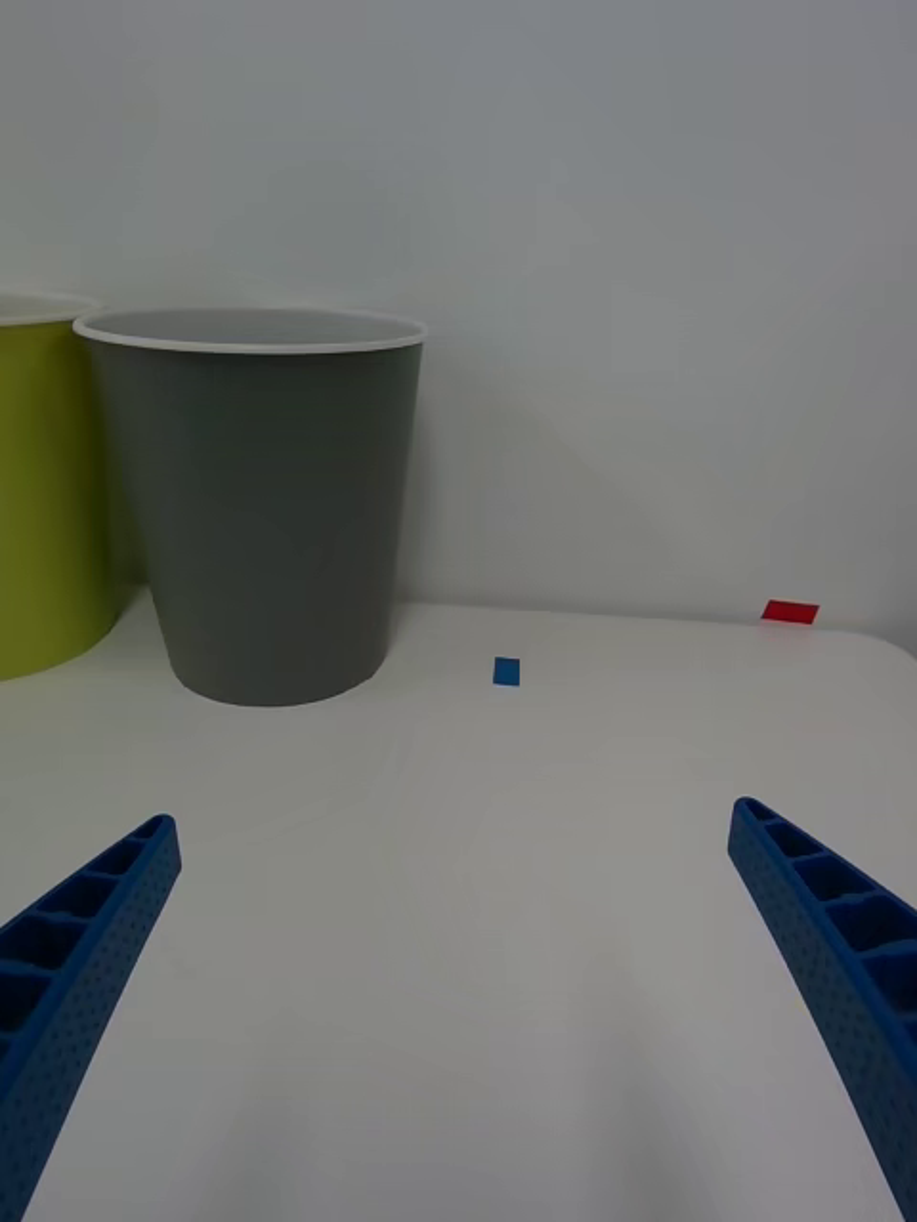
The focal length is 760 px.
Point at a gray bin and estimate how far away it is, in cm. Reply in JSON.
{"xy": [276, 516], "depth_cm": 42.3}
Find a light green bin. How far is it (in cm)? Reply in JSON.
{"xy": [44, 497], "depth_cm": 48.8}
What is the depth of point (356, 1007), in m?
0.31
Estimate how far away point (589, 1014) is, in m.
0.30
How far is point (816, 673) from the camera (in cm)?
54.0
